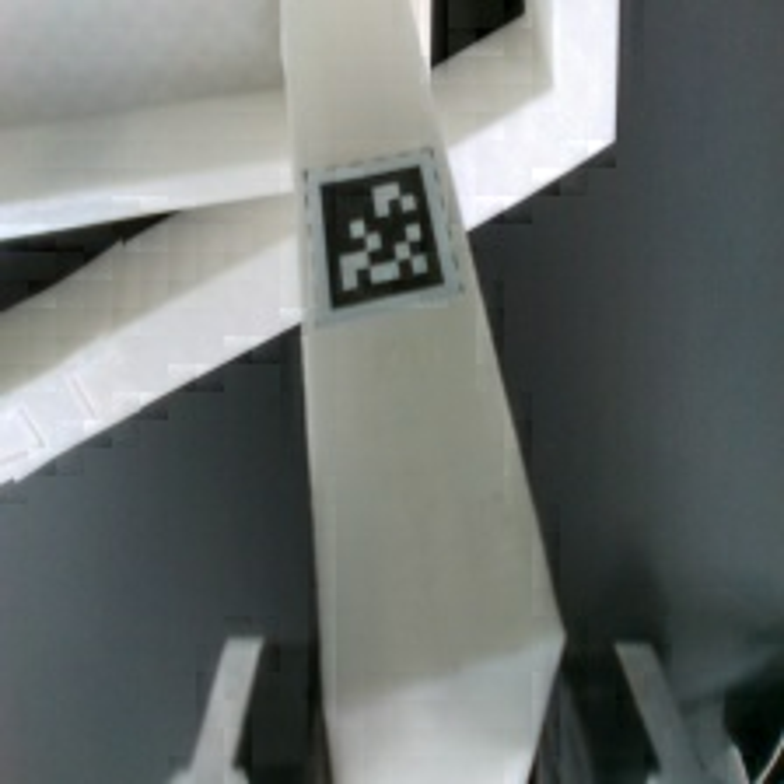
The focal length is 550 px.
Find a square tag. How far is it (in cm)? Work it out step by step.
Pixel: (379, 229)
Endpoints: (313, 248), (447, 222)
Apparent size = √((447 - 313)² + (248 - 222)²) = 136 px
Physical size ≈ 2.4 cm
Distance from the camera = focal length · physical size / apparent size = 550 · 2.4 / 136 = 9.7 cm
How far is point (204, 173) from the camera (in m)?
0.166
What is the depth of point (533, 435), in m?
0.286
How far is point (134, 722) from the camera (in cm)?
33.0
